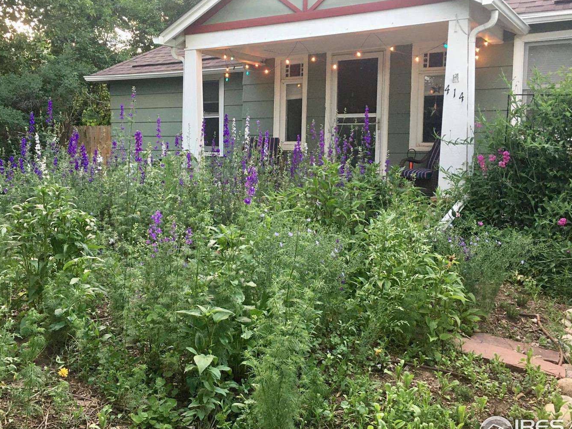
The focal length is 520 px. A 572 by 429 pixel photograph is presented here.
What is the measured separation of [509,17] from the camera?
6.24 meters

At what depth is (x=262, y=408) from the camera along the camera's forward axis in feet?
7.02

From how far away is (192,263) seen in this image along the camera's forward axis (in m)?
2.84

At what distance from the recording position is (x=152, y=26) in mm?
21216

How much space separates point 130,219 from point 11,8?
15.6 metres

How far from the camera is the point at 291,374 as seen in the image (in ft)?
7.09

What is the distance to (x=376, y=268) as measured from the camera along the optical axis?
3478 mm

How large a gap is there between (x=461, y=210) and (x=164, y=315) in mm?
4014

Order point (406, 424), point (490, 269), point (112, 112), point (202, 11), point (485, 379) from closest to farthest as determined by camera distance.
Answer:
point (406, 424), point (485, 379), point (490, 269), point (202, 11), point (112, 112)

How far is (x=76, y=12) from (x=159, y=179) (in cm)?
1520

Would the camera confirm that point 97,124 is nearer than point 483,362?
No

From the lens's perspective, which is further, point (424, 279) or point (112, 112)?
point (112, 112)

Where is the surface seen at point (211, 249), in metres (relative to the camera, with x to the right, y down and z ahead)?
(-0.45, 0.21, 3.15)

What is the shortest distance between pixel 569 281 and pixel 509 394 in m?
2.21

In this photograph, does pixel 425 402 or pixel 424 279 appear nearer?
pixel 425 402

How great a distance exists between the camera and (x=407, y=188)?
17.8ft

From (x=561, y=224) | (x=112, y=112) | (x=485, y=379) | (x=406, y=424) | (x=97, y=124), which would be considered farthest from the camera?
(x=97, y=124)

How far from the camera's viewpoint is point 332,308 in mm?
3396

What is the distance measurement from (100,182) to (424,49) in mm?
5575

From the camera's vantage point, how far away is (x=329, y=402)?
109 inches

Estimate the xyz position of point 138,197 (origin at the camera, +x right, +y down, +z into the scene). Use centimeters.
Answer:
(-128, -15, 447)

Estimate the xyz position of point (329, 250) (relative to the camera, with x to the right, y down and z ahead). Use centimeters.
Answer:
(28, 23, 343)

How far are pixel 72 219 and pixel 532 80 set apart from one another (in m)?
5.00
